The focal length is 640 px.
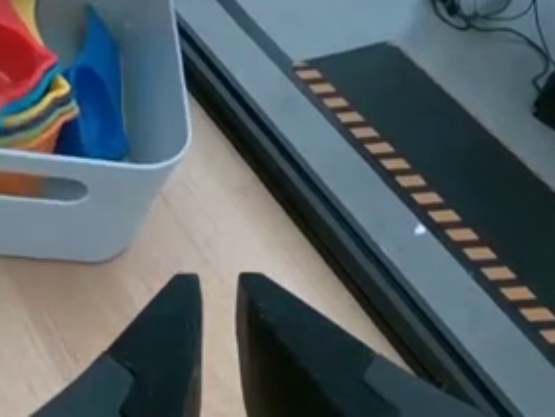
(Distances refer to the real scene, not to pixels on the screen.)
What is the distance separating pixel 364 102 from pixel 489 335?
28.99 inches

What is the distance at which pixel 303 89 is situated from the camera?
6.077ft

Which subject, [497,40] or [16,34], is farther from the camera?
[497,40]

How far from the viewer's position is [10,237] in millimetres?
266

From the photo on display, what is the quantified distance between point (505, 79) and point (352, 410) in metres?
2.397

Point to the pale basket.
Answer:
[16, 206]

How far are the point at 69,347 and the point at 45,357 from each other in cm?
1.1

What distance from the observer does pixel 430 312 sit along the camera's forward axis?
1.101ft

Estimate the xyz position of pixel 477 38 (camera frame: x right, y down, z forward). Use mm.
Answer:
(697, -610, 2419)

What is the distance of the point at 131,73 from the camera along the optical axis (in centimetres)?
36.2

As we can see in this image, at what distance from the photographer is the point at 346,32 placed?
7.009 feet

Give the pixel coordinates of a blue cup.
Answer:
(96, 89)

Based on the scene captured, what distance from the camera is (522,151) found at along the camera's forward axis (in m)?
2.055

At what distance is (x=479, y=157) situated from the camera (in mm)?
1953

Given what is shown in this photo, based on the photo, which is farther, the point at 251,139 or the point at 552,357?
the point at 552,357

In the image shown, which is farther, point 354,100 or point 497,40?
point 497,40

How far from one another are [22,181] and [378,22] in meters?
2.135

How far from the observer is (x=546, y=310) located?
65.08 inches

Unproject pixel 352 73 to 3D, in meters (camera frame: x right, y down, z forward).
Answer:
(0.218, -0.410, 1.992)
